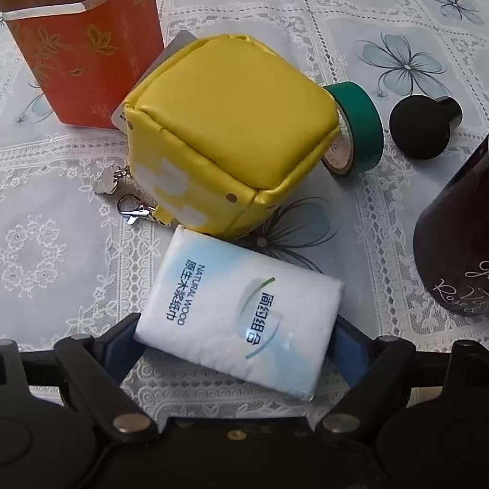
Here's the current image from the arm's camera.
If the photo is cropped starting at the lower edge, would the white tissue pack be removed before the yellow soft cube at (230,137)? yes
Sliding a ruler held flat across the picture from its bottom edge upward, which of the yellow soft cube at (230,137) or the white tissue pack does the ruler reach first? the white tissue pack
